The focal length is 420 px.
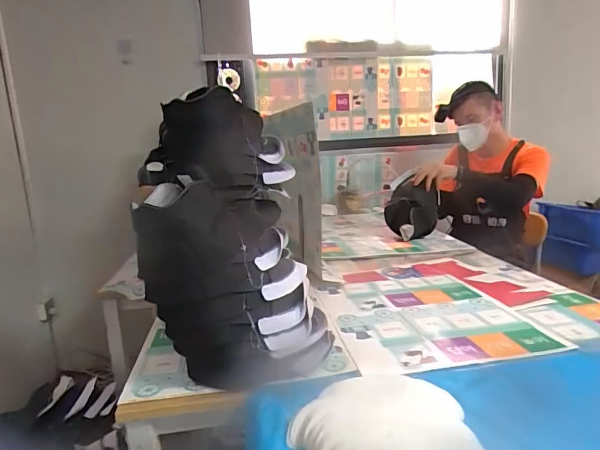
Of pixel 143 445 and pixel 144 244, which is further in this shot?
pixel 143 445

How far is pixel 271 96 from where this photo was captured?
195.2 centimetres

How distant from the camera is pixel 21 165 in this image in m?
2.064

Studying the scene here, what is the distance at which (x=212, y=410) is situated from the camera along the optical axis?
26.63 inches

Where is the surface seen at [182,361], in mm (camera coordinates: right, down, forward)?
(-225, 260, 793)

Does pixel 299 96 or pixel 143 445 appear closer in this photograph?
pixel 143 445

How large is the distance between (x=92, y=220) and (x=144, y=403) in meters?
1.731

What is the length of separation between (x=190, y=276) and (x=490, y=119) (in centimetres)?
186.0

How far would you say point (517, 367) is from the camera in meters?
0.721

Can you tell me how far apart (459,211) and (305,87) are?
3.313 ft

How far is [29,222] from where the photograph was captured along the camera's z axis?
6.974 ft

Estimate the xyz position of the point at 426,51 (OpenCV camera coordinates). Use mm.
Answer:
(750, -1025, 2463)

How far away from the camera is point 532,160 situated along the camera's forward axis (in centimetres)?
185.3

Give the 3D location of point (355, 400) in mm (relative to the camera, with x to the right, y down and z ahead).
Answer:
(78, 245, 582)

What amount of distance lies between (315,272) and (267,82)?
3.502ft

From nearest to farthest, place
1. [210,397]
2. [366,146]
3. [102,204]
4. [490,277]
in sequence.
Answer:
1. [210,397]
2. [490,277]
3. [102,204]
4. [366,146]

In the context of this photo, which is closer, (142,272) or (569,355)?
(142,272)

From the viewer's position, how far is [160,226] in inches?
24.00

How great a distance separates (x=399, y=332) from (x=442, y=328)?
9.4cm

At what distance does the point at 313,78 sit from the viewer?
2086mm

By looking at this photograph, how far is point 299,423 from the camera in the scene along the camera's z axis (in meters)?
0.561

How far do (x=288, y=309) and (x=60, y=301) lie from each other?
185.9 cm

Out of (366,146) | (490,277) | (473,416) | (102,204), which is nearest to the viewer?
(473,416)
